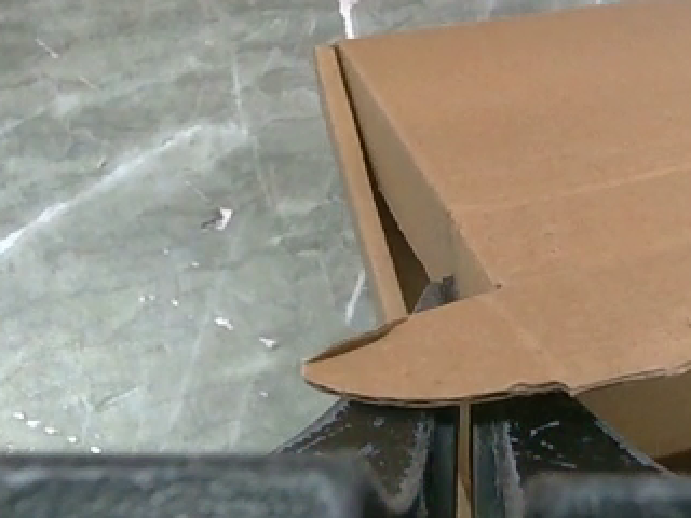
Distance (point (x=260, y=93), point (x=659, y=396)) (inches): 5.5
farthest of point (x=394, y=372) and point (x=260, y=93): point (x=260, y=93)
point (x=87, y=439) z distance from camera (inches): 8.2
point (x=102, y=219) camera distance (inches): 9.1
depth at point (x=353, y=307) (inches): 8.9
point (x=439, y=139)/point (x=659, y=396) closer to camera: point (x=439, y=139)
